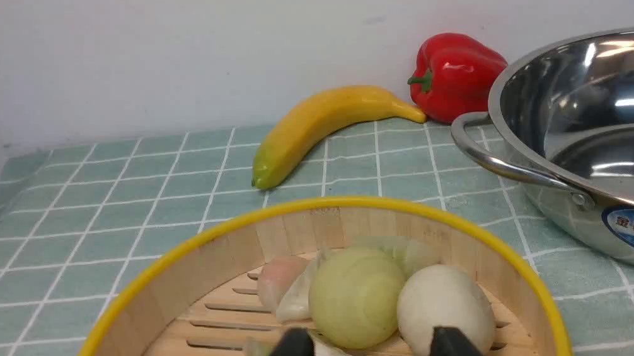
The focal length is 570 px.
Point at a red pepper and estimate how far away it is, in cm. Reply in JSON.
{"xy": [459, 67], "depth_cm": 48.0}
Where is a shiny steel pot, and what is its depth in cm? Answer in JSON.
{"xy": [624, 112], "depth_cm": 46.7}
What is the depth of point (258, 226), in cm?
33.7
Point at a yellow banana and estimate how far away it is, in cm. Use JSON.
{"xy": [349, 105], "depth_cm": 52.2}
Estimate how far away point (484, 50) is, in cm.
50.0
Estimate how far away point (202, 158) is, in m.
0.522
